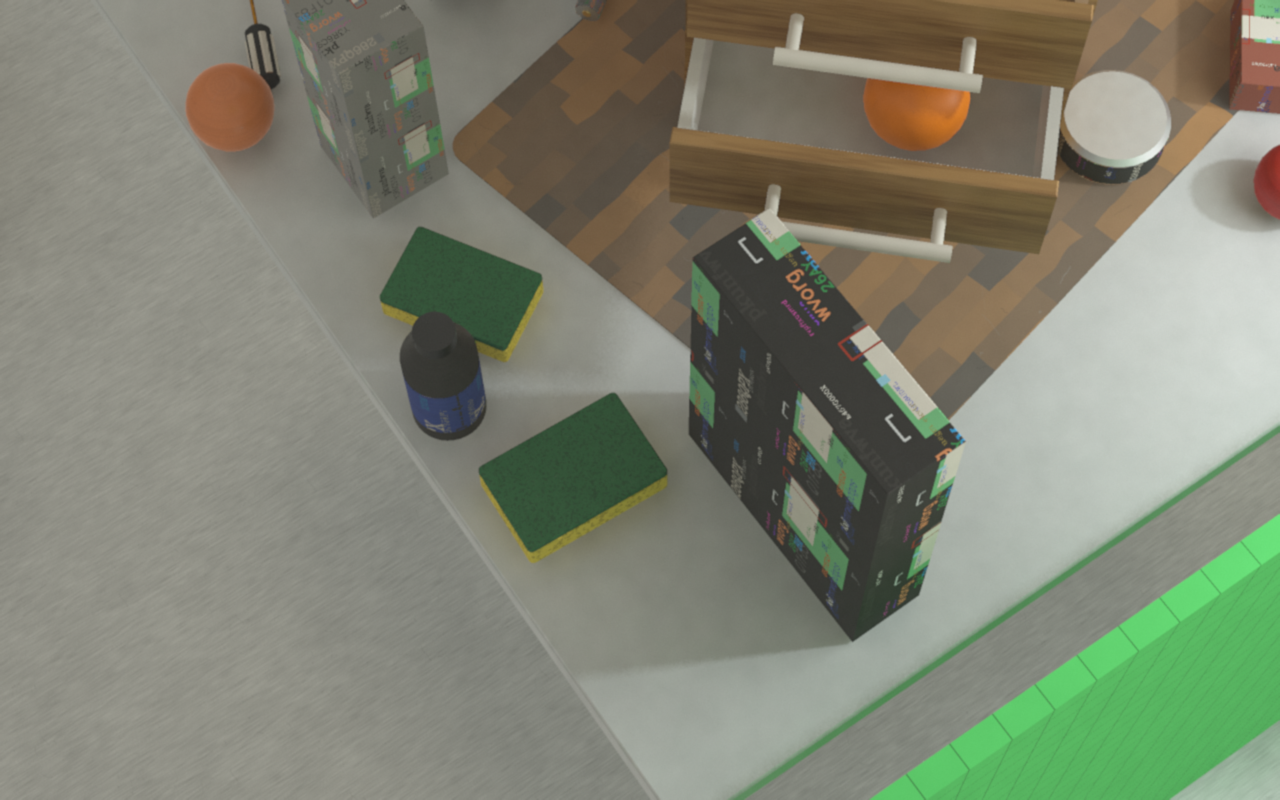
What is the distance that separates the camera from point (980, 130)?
60.94 inches

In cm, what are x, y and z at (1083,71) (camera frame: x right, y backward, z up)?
(34.5, -179.9, 25.5)

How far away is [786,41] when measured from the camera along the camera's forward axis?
57.41 inches

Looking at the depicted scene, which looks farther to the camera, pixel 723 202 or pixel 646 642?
pixel 646 642

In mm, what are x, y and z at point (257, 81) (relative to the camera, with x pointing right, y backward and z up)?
(-288, -1741, 240)

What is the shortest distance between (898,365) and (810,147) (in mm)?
160

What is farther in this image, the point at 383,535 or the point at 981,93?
the point at 383,535

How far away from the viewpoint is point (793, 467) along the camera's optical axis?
1.493m

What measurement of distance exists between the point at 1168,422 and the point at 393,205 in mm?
599

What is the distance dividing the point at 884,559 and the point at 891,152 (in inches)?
10.81

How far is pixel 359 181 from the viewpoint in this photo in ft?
5.637

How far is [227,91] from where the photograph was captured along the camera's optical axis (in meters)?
1.725

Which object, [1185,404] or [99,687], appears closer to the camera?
[1185,404]

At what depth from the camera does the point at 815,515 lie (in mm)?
1512

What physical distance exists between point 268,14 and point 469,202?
0.236 m

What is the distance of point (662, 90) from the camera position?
1796 mm

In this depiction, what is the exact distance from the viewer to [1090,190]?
5.762 ft

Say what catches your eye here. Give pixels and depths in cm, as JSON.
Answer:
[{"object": "box", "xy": [816, 424], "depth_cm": 139.9}]
